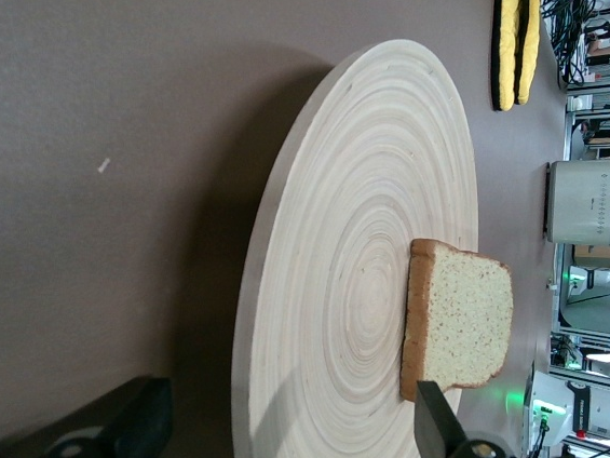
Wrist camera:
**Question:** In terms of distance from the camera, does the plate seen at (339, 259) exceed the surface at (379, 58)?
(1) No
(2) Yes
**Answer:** 2

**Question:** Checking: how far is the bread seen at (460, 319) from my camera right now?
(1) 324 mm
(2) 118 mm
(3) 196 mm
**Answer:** 1

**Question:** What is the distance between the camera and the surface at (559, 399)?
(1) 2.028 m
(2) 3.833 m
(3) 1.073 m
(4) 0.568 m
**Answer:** 3

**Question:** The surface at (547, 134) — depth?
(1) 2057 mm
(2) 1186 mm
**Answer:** 2

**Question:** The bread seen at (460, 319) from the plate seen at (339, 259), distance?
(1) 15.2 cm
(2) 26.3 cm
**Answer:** 1

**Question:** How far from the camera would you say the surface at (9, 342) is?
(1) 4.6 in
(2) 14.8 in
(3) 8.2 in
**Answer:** 1

